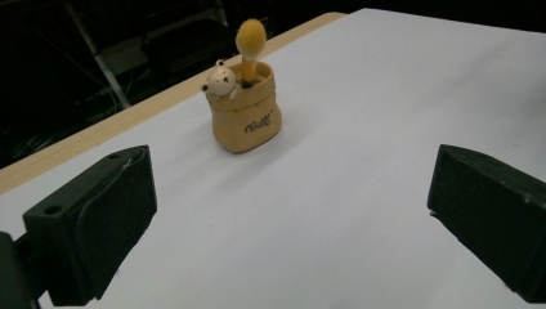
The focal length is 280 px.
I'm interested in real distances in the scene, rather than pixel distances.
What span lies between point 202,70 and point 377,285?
113.1 centimetres

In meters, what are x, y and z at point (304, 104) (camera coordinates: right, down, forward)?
(0.045, -0.067, 0.380)

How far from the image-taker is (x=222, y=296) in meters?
0.21

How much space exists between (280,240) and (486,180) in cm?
18.7

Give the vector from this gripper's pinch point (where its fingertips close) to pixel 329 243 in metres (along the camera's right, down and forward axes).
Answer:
(0.037, 0.068, 0.118)

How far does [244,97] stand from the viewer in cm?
28.2

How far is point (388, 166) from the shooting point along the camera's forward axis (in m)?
0.28

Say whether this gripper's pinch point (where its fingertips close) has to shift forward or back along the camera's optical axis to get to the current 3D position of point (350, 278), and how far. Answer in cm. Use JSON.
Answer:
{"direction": "forward", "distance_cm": 9.5}

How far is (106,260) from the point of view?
6.7 centimetres

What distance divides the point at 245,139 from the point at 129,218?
0.24 m

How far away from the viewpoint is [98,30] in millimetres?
1533

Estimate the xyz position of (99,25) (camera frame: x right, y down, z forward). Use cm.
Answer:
(-94.9, -71.3, 152.8)

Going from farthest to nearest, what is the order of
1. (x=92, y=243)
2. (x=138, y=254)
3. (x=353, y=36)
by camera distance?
(x=353, y=36) → (x=138, y=254) → (x=92, y=243)

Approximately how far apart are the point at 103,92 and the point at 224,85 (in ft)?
5.74

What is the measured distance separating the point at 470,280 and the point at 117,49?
1.69 m

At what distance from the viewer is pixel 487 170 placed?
73 millimetres

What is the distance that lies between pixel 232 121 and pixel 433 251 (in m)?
0.21

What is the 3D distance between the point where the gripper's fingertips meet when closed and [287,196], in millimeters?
164

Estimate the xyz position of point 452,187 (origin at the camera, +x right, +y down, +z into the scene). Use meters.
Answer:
(0.054, 0.010, 0.083)

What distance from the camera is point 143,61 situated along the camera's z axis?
61.52 inches

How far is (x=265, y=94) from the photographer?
296 millimetres

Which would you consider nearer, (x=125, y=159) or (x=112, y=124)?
(x=125, y=159)

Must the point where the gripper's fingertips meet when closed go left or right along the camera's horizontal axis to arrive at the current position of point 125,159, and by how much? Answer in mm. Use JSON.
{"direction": "left", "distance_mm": 53}

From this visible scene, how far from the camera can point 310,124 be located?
1.145 ft

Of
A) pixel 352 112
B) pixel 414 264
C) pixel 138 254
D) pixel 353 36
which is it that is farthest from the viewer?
pixel 353 36

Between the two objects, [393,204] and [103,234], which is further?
[393,204]

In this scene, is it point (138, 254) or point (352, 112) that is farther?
point (352, 112)
